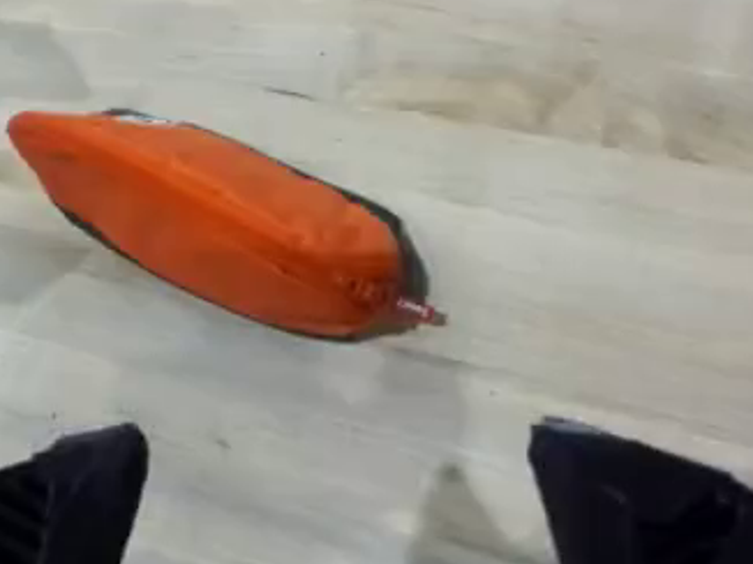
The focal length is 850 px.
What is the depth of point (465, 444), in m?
0.453
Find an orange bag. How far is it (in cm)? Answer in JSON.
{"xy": [285, 248], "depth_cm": 40.0}
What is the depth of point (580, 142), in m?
0.454
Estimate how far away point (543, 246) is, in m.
0.453
